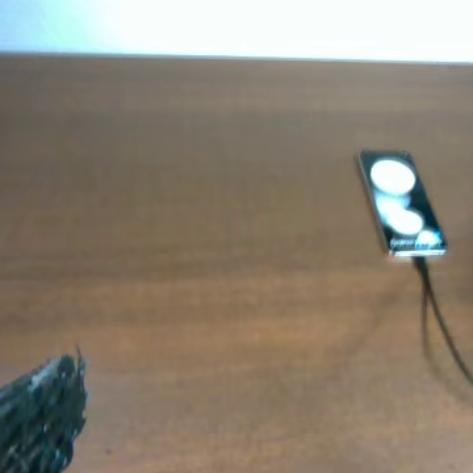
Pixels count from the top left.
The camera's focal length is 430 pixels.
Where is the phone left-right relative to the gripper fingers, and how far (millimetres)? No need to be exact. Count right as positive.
132

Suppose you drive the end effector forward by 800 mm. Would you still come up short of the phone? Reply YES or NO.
NO

